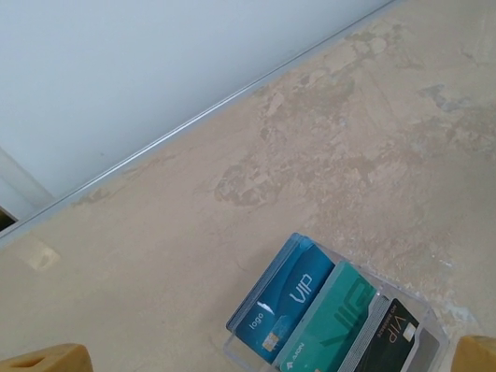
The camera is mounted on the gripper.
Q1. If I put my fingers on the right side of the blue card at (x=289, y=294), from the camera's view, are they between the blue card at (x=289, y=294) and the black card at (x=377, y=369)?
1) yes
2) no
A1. 1)

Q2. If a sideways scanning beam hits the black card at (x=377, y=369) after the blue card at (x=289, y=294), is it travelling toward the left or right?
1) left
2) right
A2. 2)

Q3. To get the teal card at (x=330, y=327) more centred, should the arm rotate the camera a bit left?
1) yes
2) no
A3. 2)

